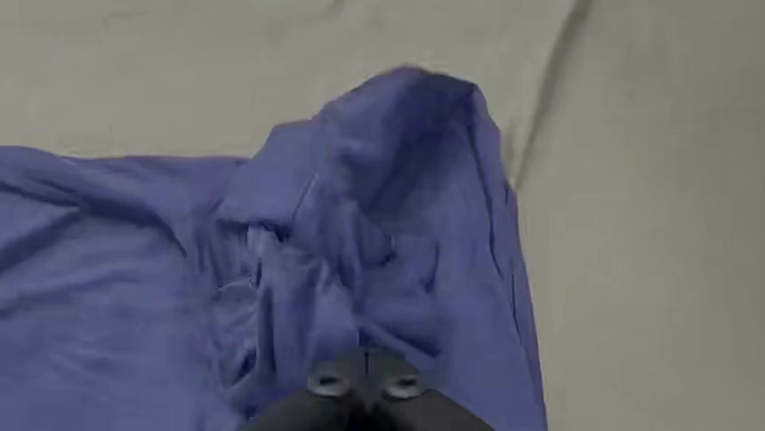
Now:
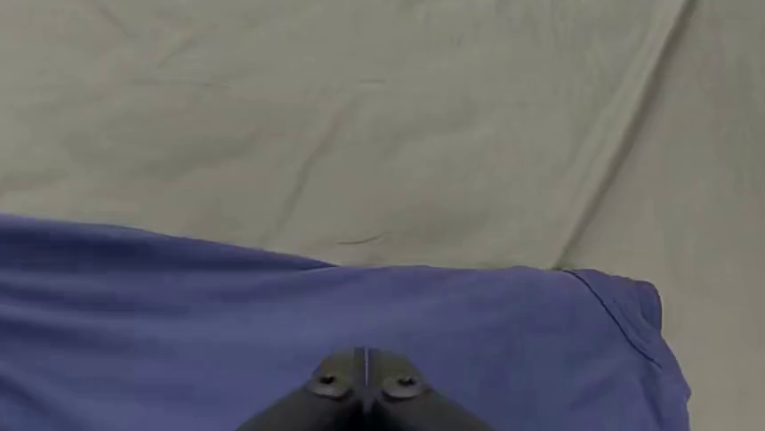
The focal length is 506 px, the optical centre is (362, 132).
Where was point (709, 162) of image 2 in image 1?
[626, 154]
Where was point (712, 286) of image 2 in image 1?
[641, 304]
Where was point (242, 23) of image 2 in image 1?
[109, 81]
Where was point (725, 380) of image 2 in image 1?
[669, 418]
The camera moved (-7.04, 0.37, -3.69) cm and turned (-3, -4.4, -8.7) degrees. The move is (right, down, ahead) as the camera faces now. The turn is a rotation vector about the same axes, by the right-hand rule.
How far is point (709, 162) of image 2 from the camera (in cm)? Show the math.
In image 1: (626, 154)
Lens distortion: too large to triangulate
Depth ≈ 32.6 cm
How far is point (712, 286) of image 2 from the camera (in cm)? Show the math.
In image 1: (641, 304)
Lens distortion: too large to triangulate
Depth ≈ 25.9 cm
